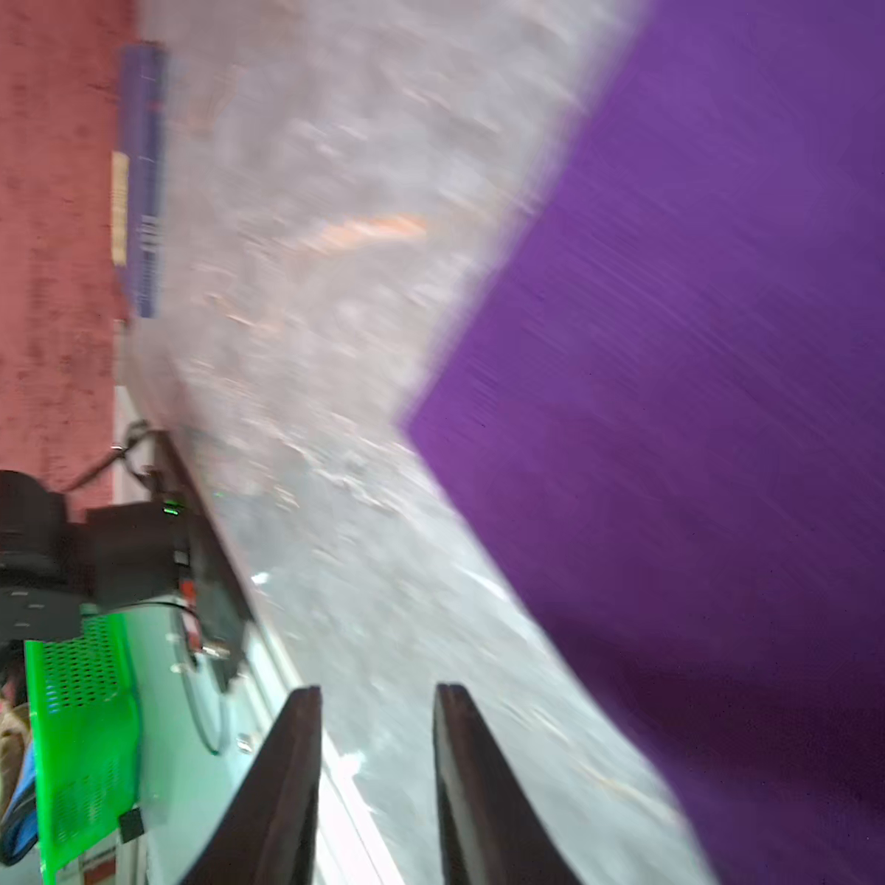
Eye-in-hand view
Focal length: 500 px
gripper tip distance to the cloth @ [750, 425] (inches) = 3
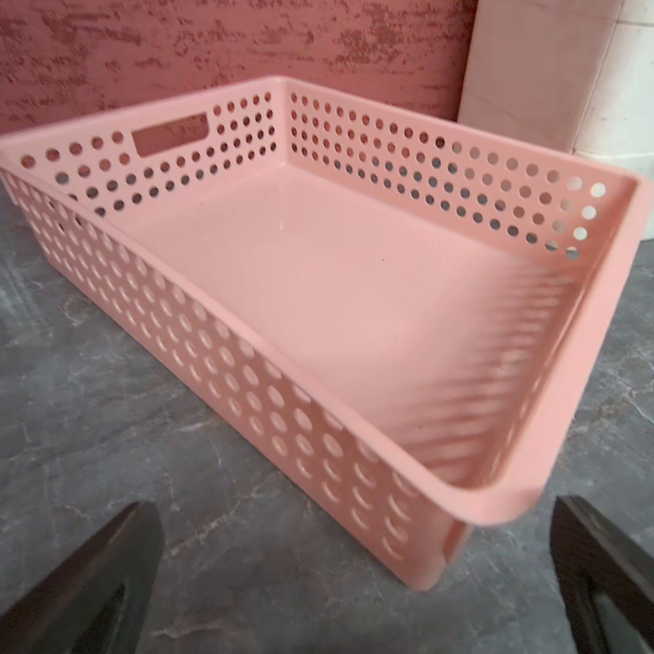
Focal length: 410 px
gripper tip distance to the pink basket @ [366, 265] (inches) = 9
